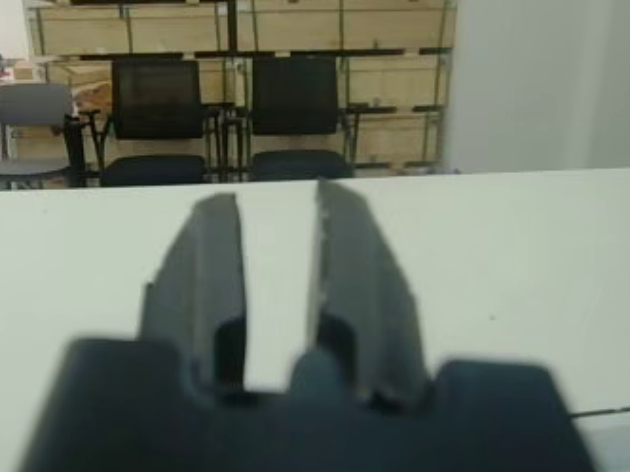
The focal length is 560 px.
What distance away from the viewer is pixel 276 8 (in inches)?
110.02

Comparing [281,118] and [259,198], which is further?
[281,118]

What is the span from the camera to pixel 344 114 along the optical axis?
297.3 cm

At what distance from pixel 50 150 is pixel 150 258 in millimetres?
2493

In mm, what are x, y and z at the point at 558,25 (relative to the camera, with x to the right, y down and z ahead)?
(1126, -978, 2714)

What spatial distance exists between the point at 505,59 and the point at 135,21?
5.981 feet

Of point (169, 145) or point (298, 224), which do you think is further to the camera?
point (169, 145)

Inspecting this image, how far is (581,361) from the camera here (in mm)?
316

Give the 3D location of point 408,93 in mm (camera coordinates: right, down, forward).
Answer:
(485, -741, 2978)

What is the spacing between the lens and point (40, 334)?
34.1 centimetres

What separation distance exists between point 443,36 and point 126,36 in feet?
5.231

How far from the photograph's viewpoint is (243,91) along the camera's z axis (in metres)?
2.852

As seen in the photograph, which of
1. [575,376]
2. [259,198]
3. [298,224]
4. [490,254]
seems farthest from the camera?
[259,198]

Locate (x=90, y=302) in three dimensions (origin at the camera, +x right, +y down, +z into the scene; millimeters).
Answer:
(-159, 47, 385)

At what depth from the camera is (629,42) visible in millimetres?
2665

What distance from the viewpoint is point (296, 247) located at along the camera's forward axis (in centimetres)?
49.0

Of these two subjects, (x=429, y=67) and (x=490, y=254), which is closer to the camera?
(x=490, y=254)

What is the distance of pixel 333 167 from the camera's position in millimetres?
2622

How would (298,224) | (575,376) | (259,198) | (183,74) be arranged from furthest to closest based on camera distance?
(183,74) → (259,198) → (298,224) → (575,376)

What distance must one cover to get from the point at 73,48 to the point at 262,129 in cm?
104.4

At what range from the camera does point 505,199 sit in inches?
24.88

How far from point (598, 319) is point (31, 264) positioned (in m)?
0.429

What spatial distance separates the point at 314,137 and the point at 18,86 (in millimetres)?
1431
